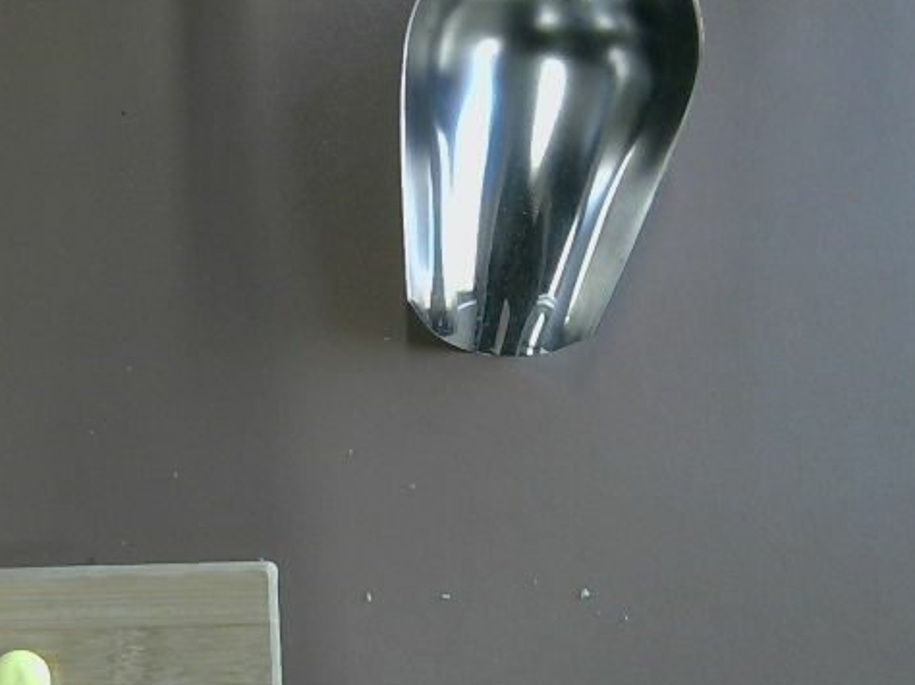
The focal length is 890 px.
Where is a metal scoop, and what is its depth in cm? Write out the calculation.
Location: (547, 139)
Endpoints: (400, 156), (668, 156)
Apparent size = 668 - 400 = 268 px
Physical size ≈ 9.1 cm
Distance = focal length · physical size / apparent size = 890 · 9.1 / 268 = 30.2 cm
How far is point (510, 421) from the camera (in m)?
0.336
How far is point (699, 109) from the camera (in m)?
0.332
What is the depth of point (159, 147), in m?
0.341
